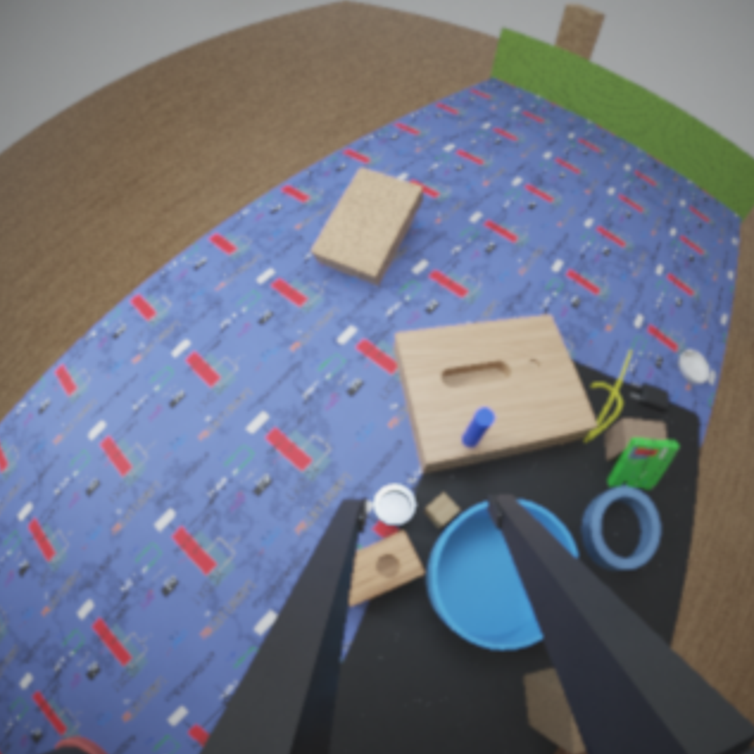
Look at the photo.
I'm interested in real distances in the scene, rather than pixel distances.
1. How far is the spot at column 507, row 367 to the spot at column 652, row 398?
22.4 centimetres
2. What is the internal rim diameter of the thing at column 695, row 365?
5.4 centimetres
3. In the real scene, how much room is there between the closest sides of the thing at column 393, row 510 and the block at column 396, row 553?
1.1 centimetres
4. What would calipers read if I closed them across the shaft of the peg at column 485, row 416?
2.0 centimetres
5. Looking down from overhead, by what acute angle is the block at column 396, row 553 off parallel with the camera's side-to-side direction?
24°
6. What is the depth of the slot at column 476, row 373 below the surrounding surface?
2.0 centimetres
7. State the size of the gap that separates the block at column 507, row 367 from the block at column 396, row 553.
7.5 centimetres
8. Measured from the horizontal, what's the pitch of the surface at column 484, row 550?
0°
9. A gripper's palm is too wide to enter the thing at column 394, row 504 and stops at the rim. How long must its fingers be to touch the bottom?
1.7 centimetres
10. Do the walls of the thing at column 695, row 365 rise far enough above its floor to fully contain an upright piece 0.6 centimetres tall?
Yep
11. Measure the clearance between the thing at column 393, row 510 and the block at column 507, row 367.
3.1 centimetres
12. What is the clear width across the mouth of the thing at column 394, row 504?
3.4 centimetres
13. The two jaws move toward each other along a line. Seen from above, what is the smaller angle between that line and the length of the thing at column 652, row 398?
18°
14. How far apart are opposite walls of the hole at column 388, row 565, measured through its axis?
2.3 centimetres
